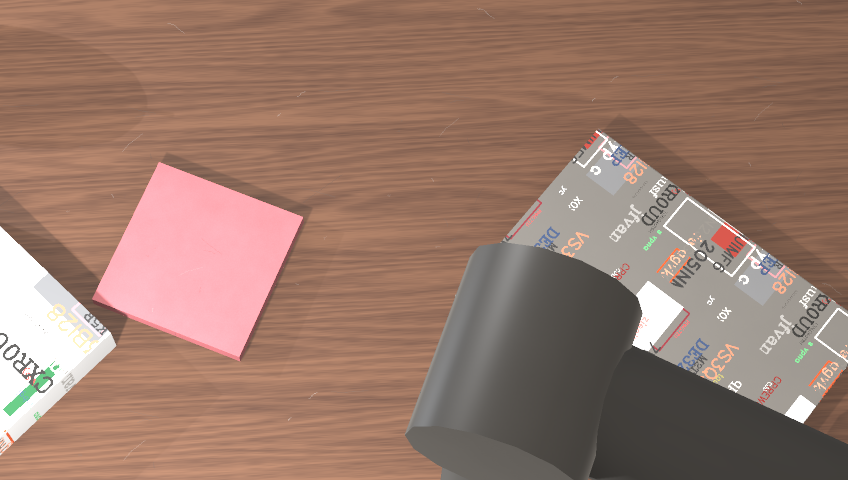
What's the camera depth reading for the tile at (198, 261)? (in centimetres) Roughly is fine. Digits only.
140
Estimate the distance between the camera and the spot at (371, 25). (in centimetres) Roughly is fine. Digits only.
147
Estimate depth: the spot at (776, 310). (in centimetres) Roughly is fine. Digits only.
138
Camera-to-spot at (444, 199) range? (in centimetres) Roughly is fine. Digits only.
143
Give the 3D distance separating the tile at (198, 261) and the spot at (371, 25). (in centimetres) Roughly is fine. Digits only.
22
distance from camera to the spot at (624, 69)? (in centimetres) Roughly is fine. Digits only.
146
Estimate the distance that separates the spot at (718, 335) and the spot at (444, 199). (in centimetres) Roughly is fine. Digits only.
21
